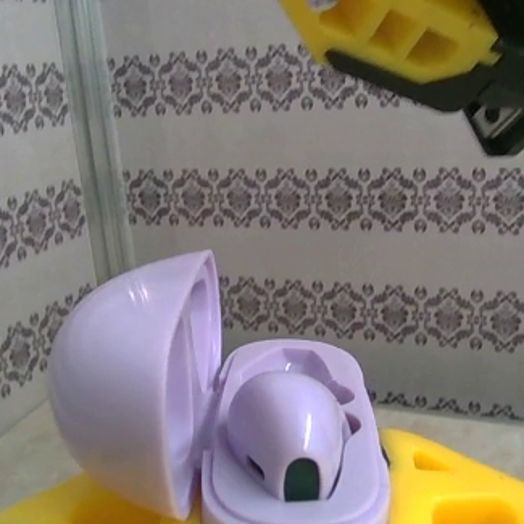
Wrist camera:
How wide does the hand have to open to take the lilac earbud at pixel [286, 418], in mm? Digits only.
13
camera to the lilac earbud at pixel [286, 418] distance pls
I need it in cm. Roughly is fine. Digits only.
6
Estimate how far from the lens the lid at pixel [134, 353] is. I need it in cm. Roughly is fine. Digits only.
6
